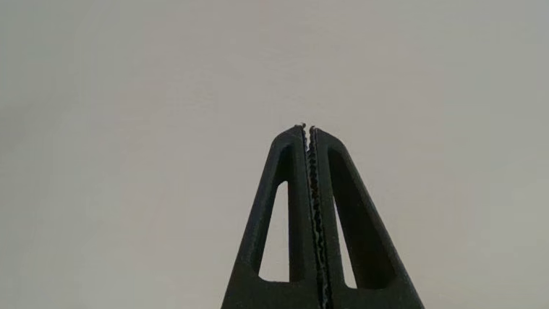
Estimate how far from the lens the spot at 158,54 is. No need to be exact. -> about 10 inches
I need to know: is the spot at 505,58 over 5 inches from the camera? Return a boolean. -> true
How far away does the spot at 10,64 sit from the point where this was shot? No need to be exact. -> about 10 inches
please estimate depth for the spot at 351,26
No need to be exact. -> about 11 inches
how far apart the spot at 505,58 and the spot at 10,64
No need to be exact. -> about 12 inches
